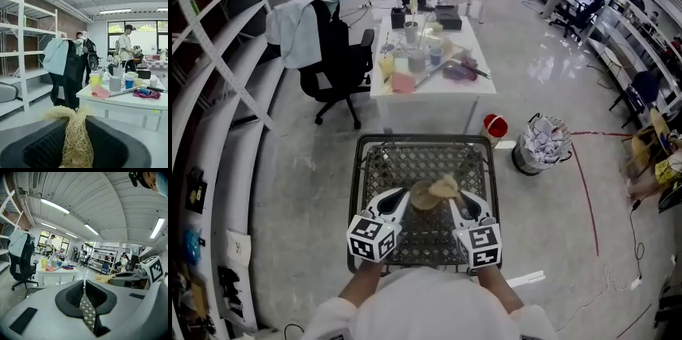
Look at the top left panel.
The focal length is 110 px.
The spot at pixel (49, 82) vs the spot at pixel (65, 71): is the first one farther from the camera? Yes
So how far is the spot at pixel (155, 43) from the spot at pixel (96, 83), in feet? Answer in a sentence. Between the spot at pixel (155, 43) and the spot at pixel (96, 83), the distance is 16.7ft.
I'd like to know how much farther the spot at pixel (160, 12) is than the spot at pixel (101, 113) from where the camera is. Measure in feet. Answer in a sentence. The distance from the camera to the spot at pixel (160, 12) exceeds that to the spot at pixel (101, 113) by 6.3ft.
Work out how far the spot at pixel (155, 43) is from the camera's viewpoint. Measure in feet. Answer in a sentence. The distance between the lens and the spot at pixel (155, 43) is 14.4ft.
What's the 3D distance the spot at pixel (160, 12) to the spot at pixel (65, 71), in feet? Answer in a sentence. Taking depth into account, the spot at pixel (160, 12) and the spot at pixel (65, 71) are 17.9ft apart.
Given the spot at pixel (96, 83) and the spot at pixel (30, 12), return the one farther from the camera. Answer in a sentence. Of the spot at pixel (96, 83) and the spot at pixel (30, 12), the more distant from the viewpoint is the spot at pixel (30, 12).
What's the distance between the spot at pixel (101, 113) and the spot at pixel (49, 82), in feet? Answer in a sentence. The distance separating the spot at pixel (101, 113) and the spot at pixel (49, 82) is roughly 5.0ft.
